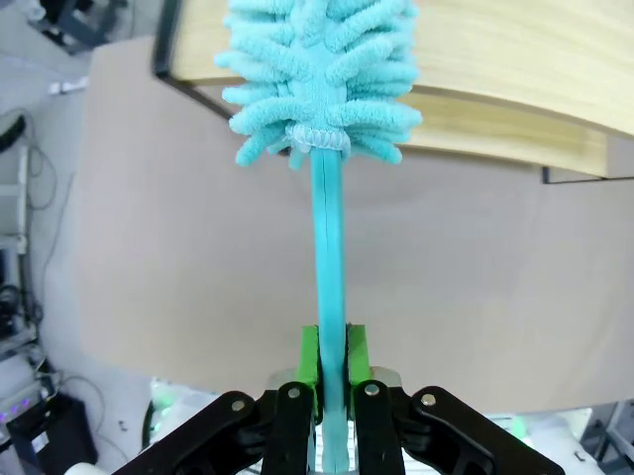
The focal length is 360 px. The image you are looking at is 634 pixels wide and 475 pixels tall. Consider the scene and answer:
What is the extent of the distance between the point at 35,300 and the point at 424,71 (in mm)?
2174

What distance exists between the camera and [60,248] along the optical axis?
148.0 centimetres

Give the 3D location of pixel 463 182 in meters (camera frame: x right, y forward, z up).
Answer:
(0.205, 0.491, 0.089)

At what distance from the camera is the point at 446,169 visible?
49.1 centimetres

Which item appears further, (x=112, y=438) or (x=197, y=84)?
(x=112, y=438)

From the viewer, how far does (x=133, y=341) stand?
565 mm

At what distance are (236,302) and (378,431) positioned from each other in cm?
47.9

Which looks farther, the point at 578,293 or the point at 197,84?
the point at 578,293

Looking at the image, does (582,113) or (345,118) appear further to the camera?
(582,113)

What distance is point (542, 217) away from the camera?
1.591ft

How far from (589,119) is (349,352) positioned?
0.176 m

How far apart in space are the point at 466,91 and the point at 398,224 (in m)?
0.354

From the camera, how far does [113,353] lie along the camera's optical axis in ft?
1.881

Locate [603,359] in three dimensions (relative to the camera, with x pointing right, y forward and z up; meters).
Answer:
(0.528, 0.500, -0.217)

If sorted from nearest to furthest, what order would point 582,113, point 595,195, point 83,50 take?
point 582,113 < point 595,195 < point 83,50

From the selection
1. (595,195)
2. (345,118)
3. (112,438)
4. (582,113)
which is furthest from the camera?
(112,438)

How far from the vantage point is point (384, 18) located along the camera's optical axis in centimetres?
12.1

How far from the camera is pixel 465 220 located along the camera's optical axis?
49.7 centimetres

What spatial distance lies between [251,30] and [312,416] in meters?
0.145

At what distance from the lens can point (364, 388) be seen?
4.10 inches

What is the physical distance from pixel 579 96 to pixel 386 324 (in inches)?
16.81

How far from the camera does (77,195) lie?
54.3cm

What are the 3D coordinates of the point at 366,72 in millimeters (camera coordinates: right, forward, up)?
(17, 125, 65)
